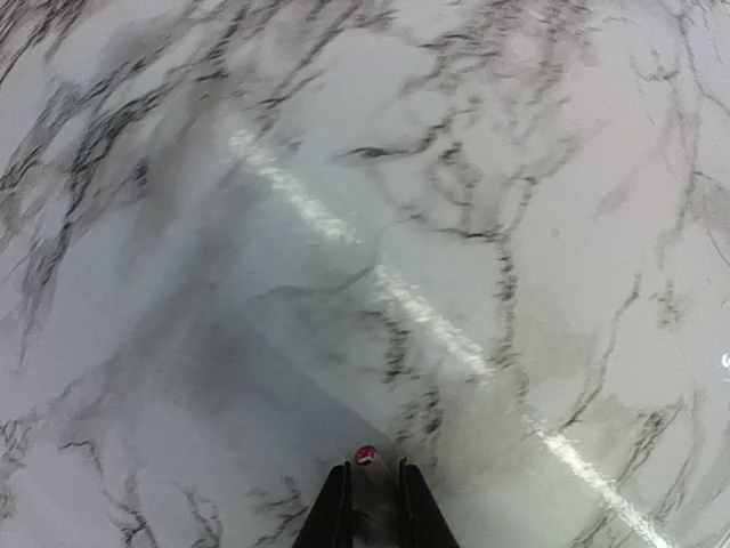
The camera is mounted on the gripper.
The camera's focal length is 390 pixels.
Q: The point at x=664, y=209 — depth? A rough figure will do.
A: Maybe 10 centimeters.
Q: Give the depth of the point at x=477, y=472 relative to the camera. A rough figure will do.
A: 10 centimeters from the camera.
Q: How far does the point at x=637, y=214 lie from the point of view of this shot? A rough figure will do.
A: I'd say 10 centimeters.
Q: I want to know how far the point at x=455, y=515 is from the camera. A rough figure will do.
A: The camera is 10 centimeters from the point at x=455, y=515.
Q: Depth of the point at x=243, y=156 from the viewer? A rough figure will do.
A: Approximately 9 centimeters.
